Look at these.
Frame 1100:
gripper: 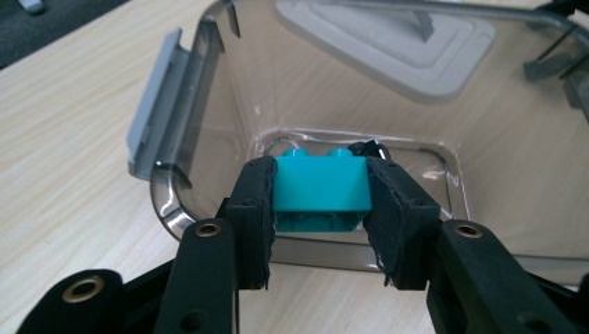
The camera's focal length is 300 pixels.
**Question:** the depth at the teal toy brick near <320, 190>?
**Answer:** about 10.3 centimeters

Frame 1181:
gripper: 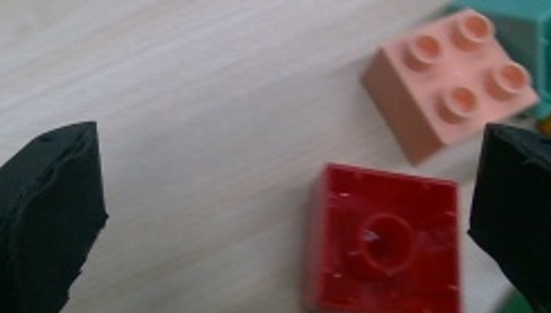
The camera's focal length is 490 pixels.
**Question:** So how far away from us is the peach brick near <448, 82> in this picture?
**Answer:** about 12.8 centimeters

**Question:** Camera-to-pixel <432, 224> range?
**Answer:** about 12.0 centimeters

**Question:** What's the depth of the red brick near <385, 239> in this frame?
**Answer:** about 11.8 centimeters

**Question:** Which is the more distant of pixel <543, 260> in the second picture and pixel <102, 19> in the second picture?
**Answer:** pixel <102, 19> in the second picture

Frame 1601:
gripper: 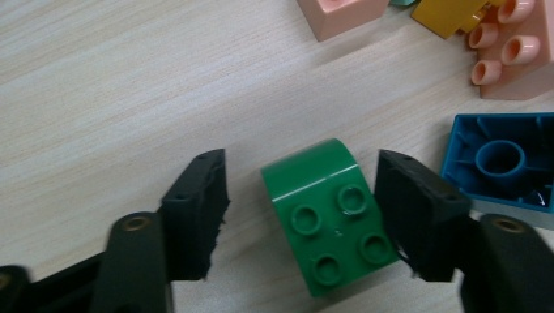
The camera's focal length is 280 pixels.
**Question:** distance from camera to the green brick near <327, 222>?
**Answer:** about 8.9 centimeters

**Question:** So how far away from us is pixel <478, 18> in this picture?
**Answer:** about 11.0 centimeters

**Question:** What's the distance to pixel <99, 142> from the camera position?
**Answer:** about 12.1 centimeters

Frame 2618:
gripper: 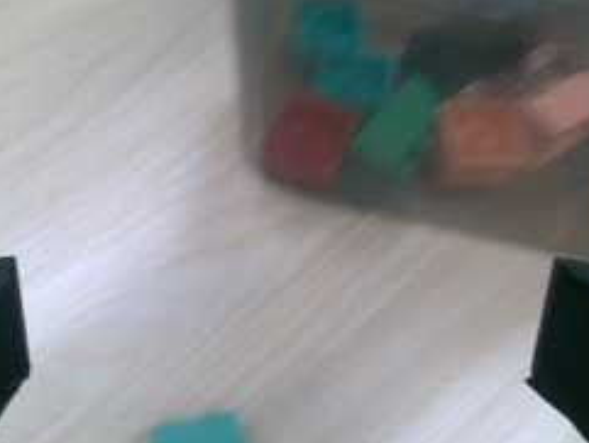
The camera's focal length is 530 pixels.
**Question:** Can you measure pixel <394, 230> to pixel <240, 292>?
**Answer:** about 7.5 centimeters

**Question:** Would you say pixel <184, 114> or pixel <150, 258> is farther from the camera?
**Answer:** pixel <184, 114>

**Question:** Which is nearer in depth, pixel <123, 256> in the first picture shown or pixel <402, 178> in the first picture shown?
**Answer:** pixel <402, 178> in the first picture shown

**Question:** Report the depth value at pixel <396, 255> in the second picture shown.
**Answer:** about 11.6 centimeters

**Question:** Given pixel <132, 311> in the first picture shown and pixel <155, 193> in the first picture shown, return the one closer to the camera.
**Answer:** pixel <132, 311> in the first picture shown

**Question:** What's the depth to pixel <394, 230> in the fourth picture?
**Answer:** about 24.5 centimeters

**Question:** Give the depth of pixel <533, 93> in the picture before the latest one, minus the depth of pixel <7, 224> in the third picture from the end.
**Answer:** 4.6 centimeters

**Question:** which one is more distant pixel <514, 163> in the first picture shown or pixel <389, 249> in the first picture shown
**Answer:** pixel <514, 163> in the first picture shown

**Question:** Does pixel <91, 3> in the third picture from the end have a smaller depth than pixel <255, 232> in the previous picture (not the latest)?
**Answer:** no

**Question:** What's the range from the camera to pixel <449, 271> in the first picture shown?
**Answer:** about 6.6 centimeters

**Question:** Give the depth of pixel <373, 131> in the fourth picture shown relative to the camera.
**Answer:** about 18.9 centimeters

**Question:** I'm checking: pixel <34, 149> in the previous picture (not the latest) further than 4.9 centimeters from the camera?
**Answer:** yes

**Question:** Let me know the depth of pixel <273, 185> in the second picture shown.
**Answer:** about 13.4 centimeters

